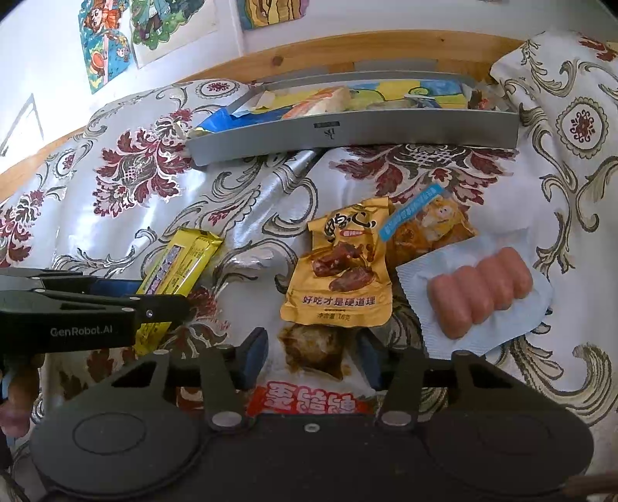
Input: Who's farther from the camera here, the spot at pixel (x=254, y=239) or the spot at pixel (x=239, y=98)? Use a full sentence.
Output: In this photo, of the spot at pixel (x=254, y=239) and the spot at pixel (x=239, y=98), the more distant one is the spot at pixel (x=239, y=98).
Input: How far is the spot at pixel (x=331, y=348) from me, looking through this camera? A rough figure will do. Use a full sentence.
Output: The camera is separated from the spot at pixel (x=331, y=348) by 148 millimetres.
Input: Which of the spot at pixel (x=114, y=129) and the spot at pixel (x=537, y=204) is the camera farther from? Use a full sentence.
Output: From the camera's viewpoint, the farther of the spot at pixel (x=114, y=129) and the spot at pixel (x=537, y=204) is the spot at pixel (x=114, y=129).
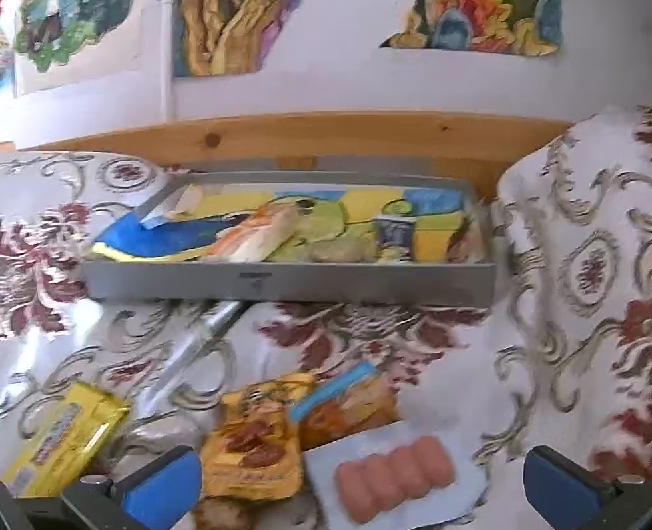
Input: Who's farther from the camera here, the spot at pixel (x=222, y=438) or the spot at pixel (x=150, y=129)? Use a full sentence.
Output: In this photo, of the spot at pixel (x=222, y=438) and the spot at pixel (x=150, y=129), the more distant one is the spot at pixel (x=150, y=129).
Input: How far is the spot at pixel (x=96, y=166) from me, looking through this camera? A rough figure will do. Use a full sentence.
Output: The camera is separated from the spot at pixel (x=96, y=166) by 534 millimetres.
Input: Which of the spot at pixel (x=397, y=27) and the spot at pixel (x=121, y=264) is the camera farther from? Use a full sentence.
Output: From the camera's viewpoint, the farther of the spot at pixel (x=397, y=27) and the spot at pixel (x=121, y=264) is the spot at pixel (x=397, y=27).
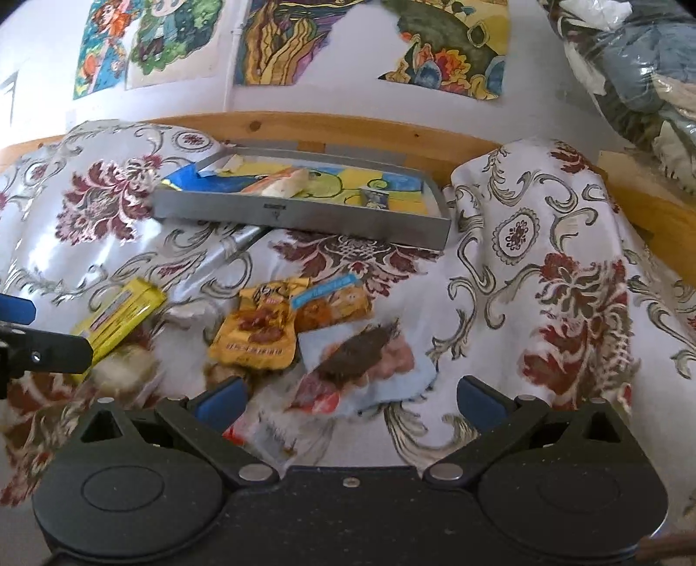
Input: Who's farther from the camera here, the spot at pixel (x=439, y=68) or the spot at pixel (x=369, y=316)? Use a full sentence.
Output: In this photo, of the spot at pixel (x=439, y=68) and the spot at pixel (x=369, y=316), the more distant one is the spot at pixel (x=439, y=68).
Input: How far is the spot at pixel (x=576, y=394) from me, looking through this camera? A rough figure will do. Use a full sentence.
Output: The camera is separated from the spot at pixel (x=576, y=394) by 164 millimetres.
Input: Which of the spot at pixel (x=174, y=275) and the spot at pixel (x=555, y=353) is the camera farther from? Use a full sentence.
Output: From the camera's viewpoint, the farther of the spot at pixel (x=174, y=275) and the spot at pixel (x=555, y=353) is the spot at pixel (x=174, y=275).
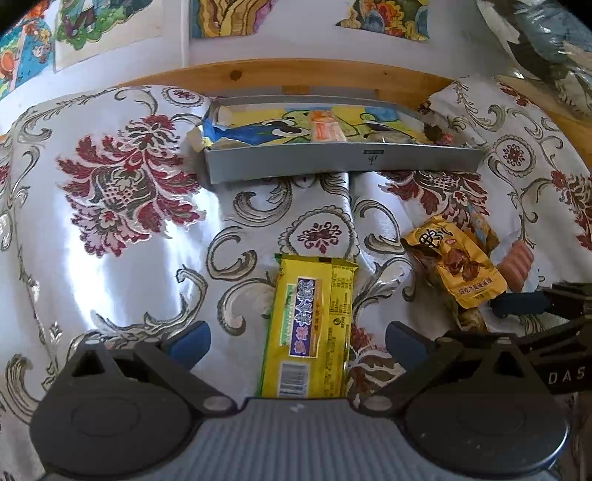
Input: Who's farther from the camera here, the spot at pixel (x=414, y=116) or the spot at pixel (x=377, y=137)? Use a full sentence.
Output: In this photo, of the spot at pixel (x=414, y=116) and the spot at pixel (x=377, y=137), the more distant one is the spot at pixel (x=414, y=116).
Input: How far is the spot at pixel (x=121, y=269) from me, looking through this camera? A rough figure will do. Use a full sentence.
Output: The camera is separated from the spot at pixel (x=121, y=269) by 170 millimetres.
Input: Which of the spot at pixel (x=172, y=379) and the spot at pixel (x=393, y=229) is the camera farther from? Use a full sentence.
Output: From the camera's viewpoint, the farther of the spot at pixel (x=172, y=379) and the spot at pixel (x=393, y=229) is the spot at pixel (x=393, y=229).
